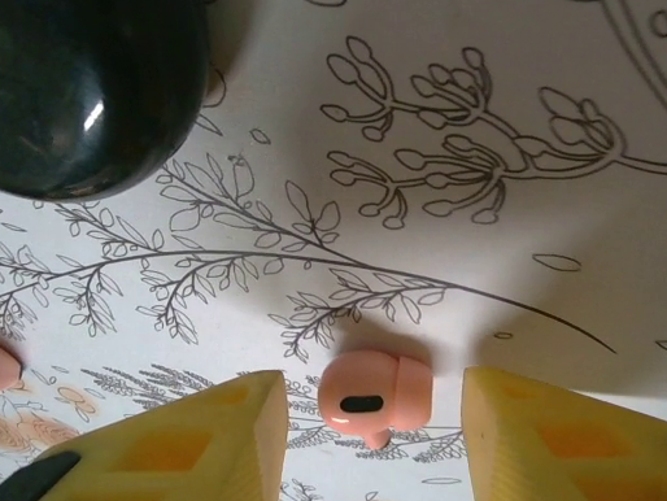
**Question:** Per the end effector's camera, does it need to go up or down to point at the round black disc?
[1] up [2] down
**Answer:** [1]

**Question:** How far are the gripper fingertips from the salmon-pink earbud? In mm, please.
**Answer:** 2 mm

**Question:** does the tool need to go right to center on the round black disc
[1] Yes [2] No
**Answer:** [2]

